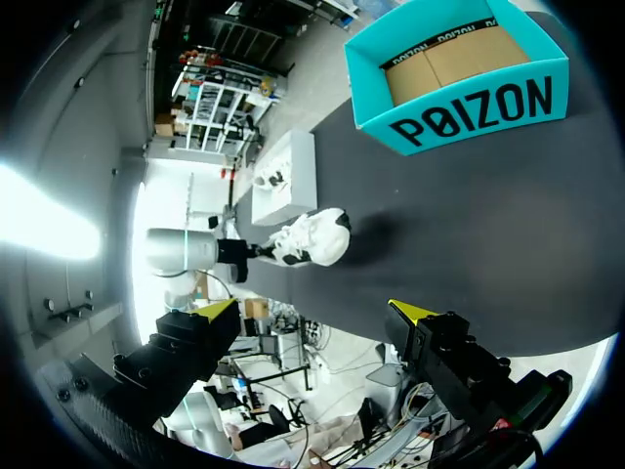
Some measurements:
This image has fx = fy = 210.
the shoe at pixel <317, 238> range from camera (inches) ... 15.8
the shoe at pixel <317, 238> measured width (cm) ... 10.3
